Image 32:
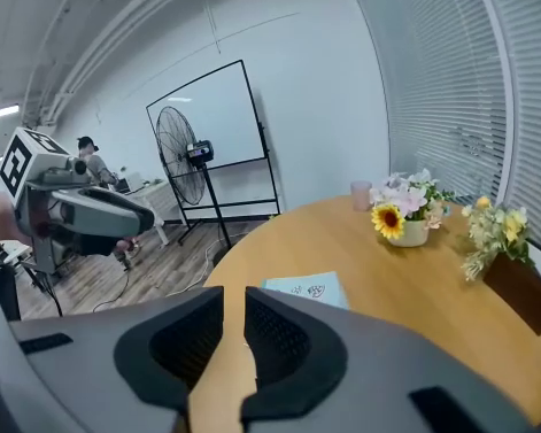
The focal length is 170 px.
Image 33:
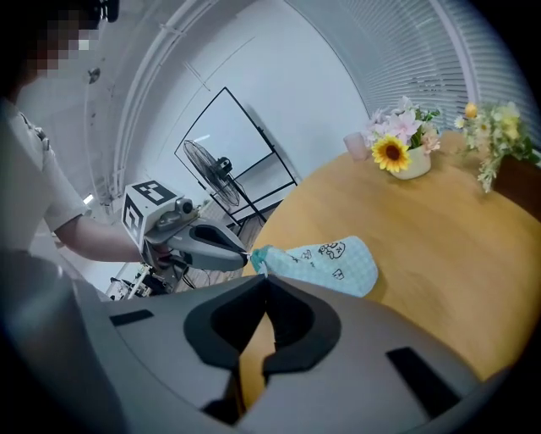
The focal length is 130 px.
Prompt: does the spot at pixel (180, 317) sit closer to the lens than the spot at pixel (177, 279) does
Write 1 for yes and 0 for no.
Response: 1

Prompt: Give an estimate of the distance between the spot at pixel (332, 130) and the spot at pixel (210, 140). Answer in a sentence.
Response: The vector from the spot at pixel (332, 130) to the spot at pixel (210, 140) has a length of 5.4 ft.

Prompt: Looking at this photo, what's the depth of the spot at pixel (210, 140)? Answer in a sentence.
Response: The camera is separated from the spot at pixel (210, 140) by 5.0 ft.

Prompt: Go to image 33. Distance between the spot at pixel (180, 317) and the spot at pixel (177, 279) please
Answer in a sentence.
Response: The straight-line distance between the spot at pixel (180, 317) and the spot at pixel (177, 279) is 0.6 ft.

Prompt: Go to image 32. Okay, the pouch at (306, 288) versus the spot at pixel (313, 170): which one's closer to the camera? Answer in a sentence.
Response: Looking at the pouch at (306, 288) and the spot at pixel (313, 170), the camera sits closer to the pouch at (306, 288).

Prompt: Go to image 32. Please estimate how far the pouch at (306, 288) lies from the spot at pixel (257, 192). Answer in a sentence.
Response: The actual distance between the pouch at (306, 288) and the spot at pixel (257, 192) is close to 6.1 ft.

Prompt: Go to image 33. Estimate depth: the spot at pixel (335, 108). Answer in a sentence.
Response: The camera is separated from the spot at pixel (335, 108) by 3.9 ft.

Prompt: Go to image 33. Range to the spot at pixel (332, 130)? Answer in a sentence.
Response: The spot at pixel (332, 130) appears at a camera distance of 4.5 ft.

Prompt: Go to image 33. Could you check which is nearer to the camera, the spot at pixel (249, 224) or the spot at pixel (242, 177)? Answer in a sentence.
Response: From the camera's viewpoint, the closer of the spot at pixel (249, 224) and the spot at pixel (242, 177) is the spot at pixel (242, 177).

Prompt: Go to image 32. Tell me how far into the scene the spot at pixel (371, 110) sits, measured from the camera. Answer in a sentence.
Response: The scene depth at the spot at pixel (371, 110) is 4.9 ft.

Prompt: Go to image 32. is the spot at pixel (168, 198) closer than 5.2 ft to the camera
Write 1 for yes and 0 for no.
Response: 0

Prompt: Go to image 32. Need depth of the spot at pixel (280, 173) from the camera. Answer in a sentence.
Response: Relative to the camera, the spot at pixel (280, 173) sits at a depth of 6.7 ft.

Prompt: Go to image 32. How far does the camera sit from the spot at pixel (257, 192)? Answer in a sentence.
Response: The z-distance from the camera to the spot at pixel (257, 192) is 7.0 ft.

